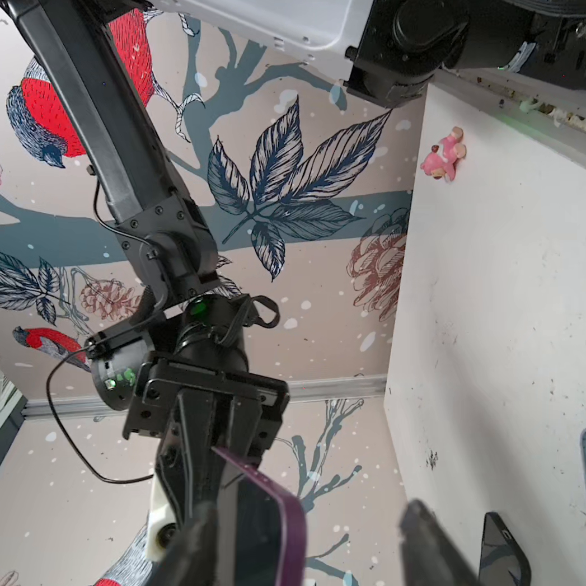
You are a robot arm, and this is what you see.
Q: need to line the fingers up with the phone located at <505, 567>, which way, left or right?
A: Compared with the jaws, the phone located at <505, 567> is off to the right.
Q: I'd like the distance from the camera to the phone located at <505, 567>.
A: The z-distance from the camera to the phone located at <505, 567> is 398 millimetres.
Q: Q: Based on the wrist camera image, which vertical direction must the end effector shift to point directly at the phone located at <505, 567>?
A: As shown by the wrist cam, the gripper reaches the phone located at <505, 567> in aim by moving down.
